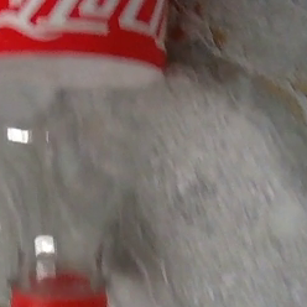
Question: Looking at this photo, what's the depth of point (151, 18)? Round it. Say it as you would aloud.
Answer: Five inches.

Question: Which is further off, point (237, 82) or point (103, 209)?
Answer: Point (103, 209).

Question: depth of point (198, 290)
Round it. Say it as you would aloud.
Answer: Six inches.

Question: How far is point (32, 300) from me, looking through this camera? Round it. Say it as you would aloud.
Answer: Five inches.

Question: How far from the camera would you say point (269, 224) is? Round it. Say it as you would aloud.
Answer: Six inches.

